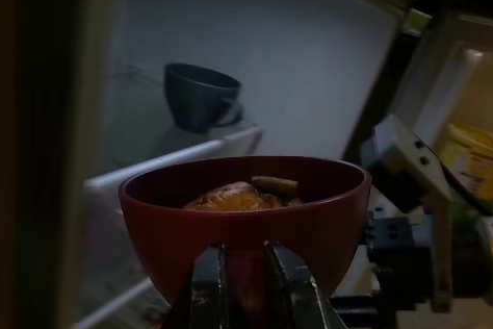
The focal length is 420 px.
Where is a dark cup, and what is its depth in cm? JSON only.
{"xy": [202, 96], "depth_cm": 46.1}
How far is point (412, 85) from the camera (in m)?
0.486
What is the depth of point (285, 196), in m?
0.186
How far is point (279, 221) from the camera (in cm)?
11.5
